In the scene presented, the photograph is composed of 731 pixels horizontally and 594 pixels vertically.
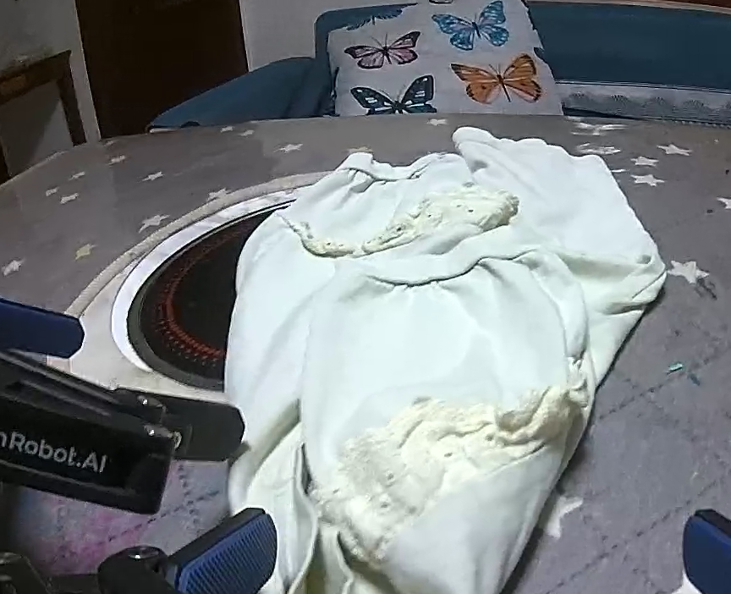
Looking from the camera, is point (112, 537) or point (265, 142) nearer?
point (112, 537)

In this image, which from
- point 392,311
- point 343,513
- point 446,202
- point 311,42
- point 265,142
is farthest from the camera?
point 311,42

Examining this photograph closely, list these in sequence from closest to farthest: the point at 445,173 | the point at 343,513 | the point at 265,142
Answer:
the point at 343,513 < the point at 445,173 < the point at 265,142

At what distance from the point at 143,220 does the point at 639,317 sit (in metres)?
0.390

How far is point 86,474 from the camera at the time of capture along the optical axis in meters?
0.140

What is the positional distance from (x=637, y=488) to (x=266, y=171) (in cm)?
44.4

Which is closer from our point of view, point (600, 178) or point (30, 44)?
point (600, 178)

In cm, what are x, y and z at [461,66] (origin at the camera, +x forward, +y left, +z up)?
(163.9, -24.3, 63.8)

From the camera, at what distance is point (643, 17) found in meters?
1.615

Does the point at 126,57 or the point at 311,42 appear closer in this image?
the point at 311,42

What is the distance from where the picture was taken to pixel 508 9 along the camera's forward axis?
65.42 inches

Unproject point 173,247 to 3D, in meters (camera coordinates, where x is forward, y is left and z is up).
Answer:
(0.442, 0.140, 0.037)

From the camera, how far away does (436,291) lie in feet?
0.909

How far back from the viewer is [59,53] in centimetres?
254.7

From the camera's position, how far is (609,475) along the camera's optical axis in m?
0.197

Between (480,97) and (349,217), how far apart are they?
1.363 m

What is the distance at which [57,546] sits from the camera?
0.209 metres

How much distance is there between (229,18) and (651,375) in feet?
7.828

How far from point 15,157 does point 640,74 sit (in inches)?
117.22

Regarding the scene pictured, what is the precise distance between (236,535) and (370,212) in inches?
11.48

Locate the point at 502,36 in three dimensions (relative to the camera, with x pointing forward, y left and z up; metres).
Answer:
(1.645, -0.359, 0.744)

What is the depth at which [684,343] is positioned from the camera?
0.254 meters

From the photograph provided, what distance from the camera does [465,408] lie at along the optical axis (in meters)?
0.188
